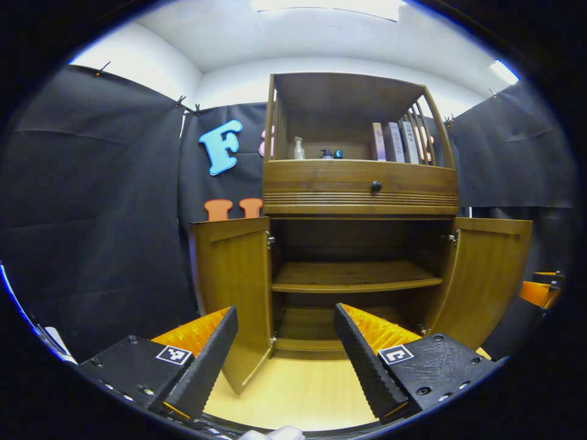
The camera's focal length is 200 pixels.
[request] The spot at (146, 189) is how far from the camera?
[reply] 70.2 centimeters.
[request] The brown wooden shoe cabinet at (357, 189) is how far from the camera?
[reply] 45.4 centimeters.
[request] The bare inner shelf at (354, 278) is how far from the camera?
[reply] 53.5 centimeters.
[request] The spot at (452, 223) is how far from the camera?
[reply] 42.5 centimeters.
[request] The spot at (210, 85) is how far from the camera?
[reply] 100.9 centimeters.
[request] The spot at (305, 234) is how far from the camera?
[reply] 80.4 centimeters.
